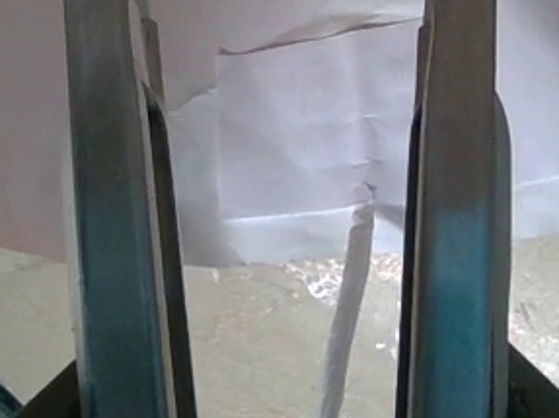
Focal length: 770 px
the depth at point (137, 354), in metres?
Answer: 0.076 metres.
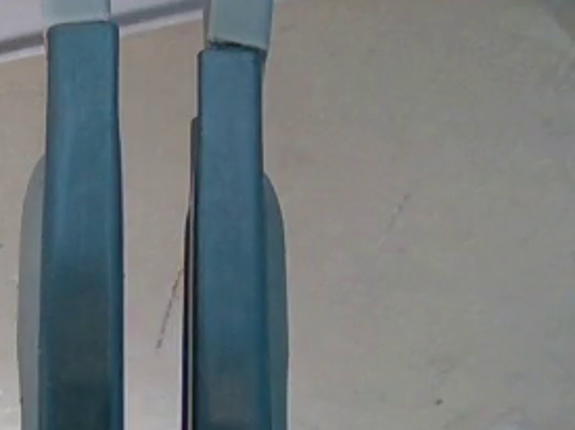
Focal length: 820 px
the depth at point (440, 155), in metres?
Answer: 0.292 metres.
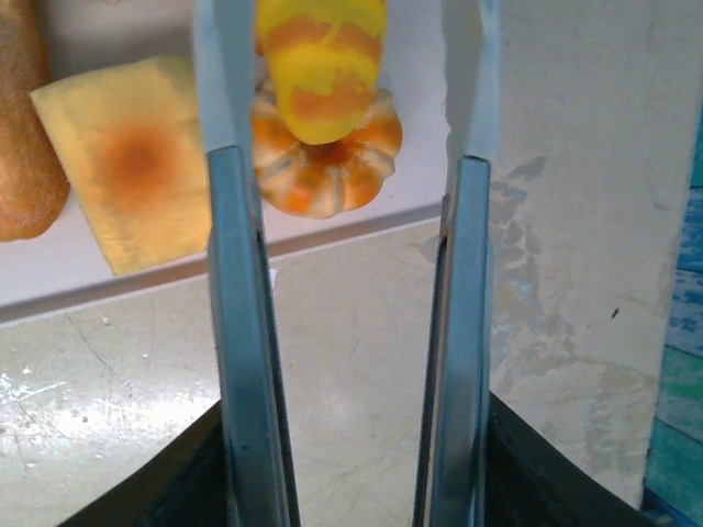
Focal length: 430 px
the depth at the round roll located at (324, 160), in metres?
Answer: 0.225 metres.
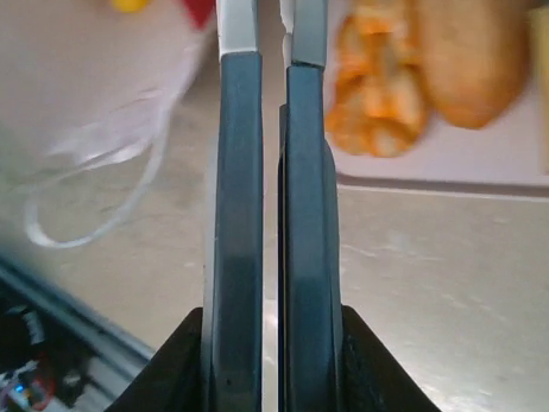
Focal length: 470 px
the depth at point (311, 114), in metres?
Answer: 0.087 metres.
